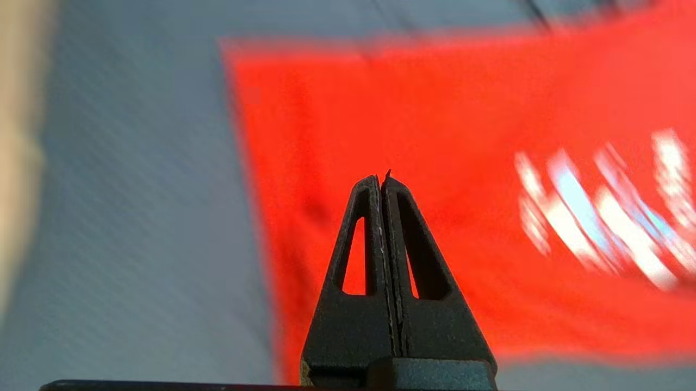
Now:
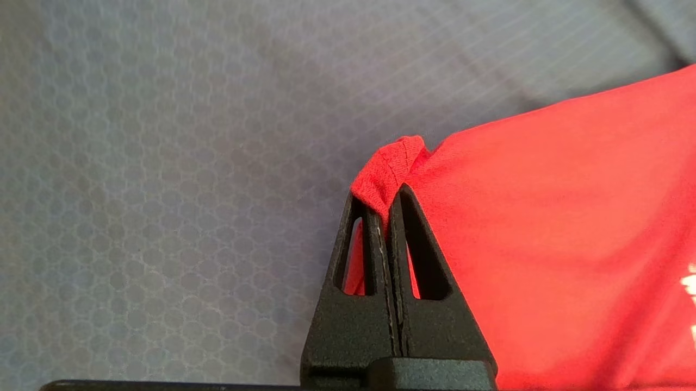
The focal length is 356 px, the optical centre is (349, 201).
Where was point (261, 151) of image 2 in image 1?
[216, 39]
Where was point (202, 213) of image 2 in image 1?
[174, 72]
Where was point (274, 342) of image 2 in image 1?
[215, 160]
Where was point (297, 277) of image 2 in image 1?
[233, 122]
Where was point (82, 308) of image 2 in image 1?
[95, 120]
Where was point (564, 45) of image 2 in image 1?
out of view
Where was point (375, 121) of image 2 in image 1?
[297, 31]
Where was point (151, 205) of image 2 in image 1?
[142, 63]
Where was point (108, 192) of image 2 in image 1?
[115, 51]
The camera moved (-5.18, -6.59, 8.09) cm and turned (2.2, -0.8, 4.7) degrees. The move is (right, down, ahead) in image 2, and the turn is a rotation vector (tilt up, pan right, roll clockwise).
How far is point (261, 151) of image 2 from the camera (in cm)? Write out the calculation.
Match in image 1: (216, 39)
Lens distortion: small
With the camera's turn undone = (216, 39) rotated by (-2.2, 0.8, -4.7) degrees = (212, 67)
Disparity in y = 67 - 151 = -84 px
Pixels from centre = 67 - 201 = -134 px
Depth = (focal length * move down - pixels from centre * move ahead) / disparity = (356 * (-6.59) - (-134) * 8.09) / (-84) = (-2346.04 - (-1084.06)) / (-84) = -1261.98 / (-84) = 15.0 cm
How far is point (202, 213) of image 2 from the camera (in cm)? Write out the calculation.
Match in image 1: (174, 72)
Lens distortion: small
With the camera's turn undone = (174, 72) rotated by (-2.2, 0.8, -4.7) degrees = (173, 102)
Disparity in y = 102 - 213 = -111 px
Pixels from centre = 102 - 201 = -99 px
Depth = (focal length * move down - pixels from centre * move ahead) / disparity = (356 * (-6.59) - (-99) * 8.09) / (-111) = (-2346.04 - (-800.91)) / (-111) = -1545.13 / (-111) = 13.9 cm
